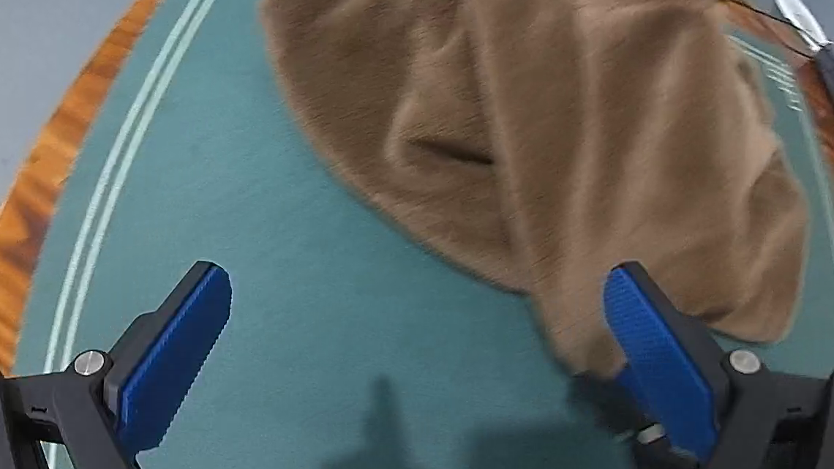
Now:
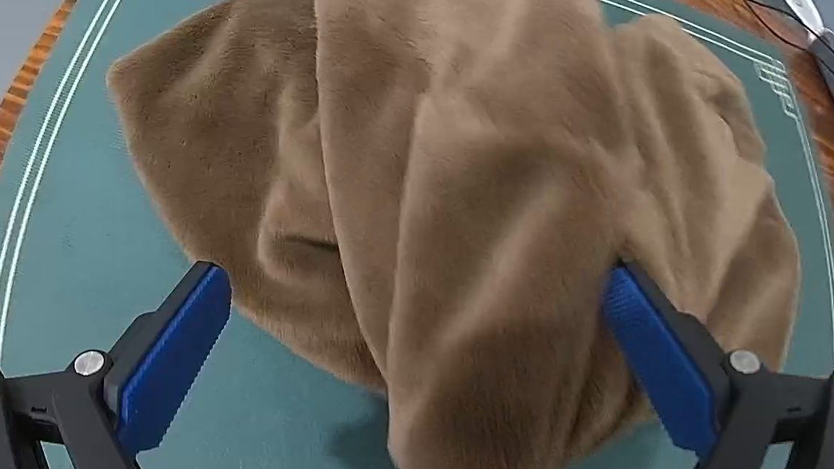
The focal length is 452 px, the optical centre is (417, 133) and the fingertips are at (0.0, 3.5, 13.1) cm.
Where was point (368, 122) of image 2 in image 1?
[519, 35]
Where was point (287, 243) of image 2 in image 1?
[413, 145]
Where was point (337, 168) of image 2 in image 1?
[495, 69]
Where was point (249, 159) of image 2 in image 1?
[385, 77]
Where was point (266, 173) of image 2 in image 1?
[398, 90]
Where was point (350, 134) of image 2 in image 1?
[505, 43]
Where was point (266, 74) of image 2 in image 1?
[405, 11]
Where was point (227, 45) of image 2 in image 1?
out of view
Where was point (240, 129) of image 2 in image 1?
[380, 53]
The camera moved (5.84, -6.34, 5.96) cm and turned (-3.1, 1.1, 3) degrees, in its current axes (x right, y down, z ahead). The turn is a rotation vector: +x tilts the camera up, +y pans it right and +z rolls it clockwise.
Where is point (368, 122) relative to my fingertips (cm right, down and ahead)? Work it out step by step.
Match in image 1: (519, 35)
Lens distortion: small
Corrected for the turn = (519, 35) rotated by (3.1, -1.1, -3) degrees = (505, 4)
Parallax in x = 505 - 368 = 137 px
Pixels from centre = 505 - 417 = 88 px
Depth = (focal length * move right - pixels from centre * move ahead) / parallax = (452 * 5.84 - 88 * 5.96) / 137 = (2639.68 - 524.48) / 137 = 2115.2 / 137 = 15.4 cm
Right of the camera = (x - centre x) * depth / focal length = (368 - 417) * 15.4 / 452 = -1.7 cm
Down from the camera = (y - centre y) * depth / focal length = (122 - 133) * 15.4 / 452 = -0.4 cm
Offset = (right, down, depth) - fingertips = (-1.7, -0.4, 15.4) - (0.0, 3.5, 13.1) = (-1.7, -3.9, 2.3) cm
Between the fingers? no
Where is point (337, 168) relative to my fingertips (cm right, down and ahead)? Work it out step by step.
Match in image 1: (495, 69)
Lens distortion: small
Corrected for the turn = (495, 69) rotated by (3.1, -1.1, -3) degrees = (483, 40)
Parallax in x = 483 - 337 = 146 px
Pixels from centre = 483 - 417 = 66 px
Depth = (focal length * move right - pixels from centre * move ahead) / parallax = (452 * 5.84 - 66 * 5.96) / 146 = (2639.68 - 393.36) / 146 = 2246.32 / 146 = 15.4 cm
Right of the camera = (x - centre x) * depth / focal length = (337 - 417) * 15.4 / 452 = -2.7 cm
Down from the camera = (y - centre y) * depth / focal length = (168 - 133) * 15.4 / 452 = 1.2 cm
Offset = (right, down, depth) - fingertips = (-2.7, 1.2, 15.4) - (0.0, 3.5, 13.1) = (-2.7, -2.3, 2.3) cm
Between the fingers? no
